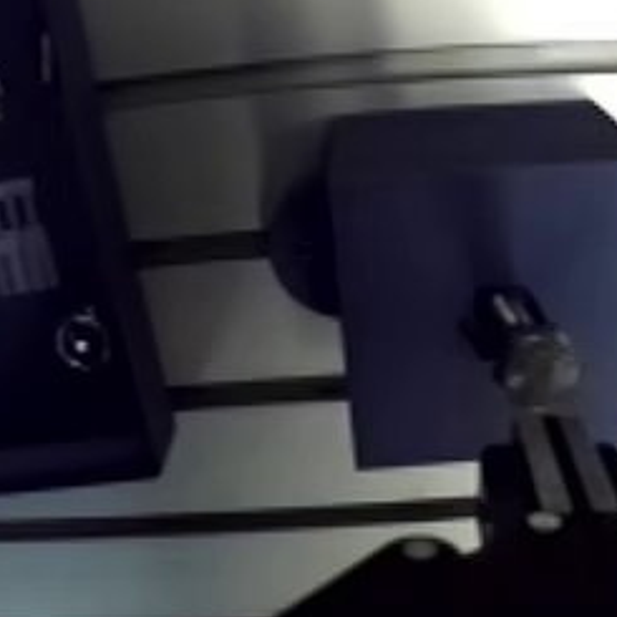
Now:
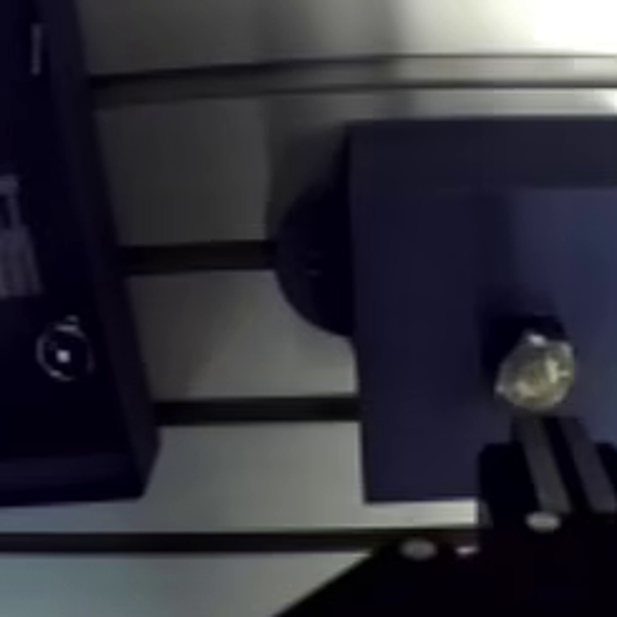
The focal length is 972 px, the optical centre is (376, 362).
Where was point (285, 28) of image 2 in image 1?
[274, 31]
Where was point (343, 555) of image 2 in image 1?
[344, 531]
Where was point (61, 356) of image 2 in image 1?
[79, 346]
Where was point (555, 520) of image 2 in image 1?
on the gripper
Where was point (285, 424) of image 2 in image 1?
[293, 404]
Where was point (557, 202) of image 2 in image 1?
[530, 178]
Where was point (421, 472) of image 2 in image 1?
[417, 436]
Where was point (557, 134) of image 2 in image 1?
[534, 118]
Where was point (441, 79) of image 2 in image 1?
[425, 72]
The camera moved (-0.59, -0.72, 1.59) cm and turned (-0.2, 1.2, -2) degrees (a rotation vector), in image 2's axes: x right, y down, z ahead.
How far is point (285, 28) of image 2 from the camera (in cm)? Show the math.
Same point in image 1: (274, 31)
Lens distortion: too large to triangulate
Depth ≈ 24.1 cm
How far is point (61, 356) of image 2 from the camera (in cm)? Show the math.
Same point in image 1: (79, 346)
Lens distortion: too large to triangulate
Depth ≈ 26.5 cm
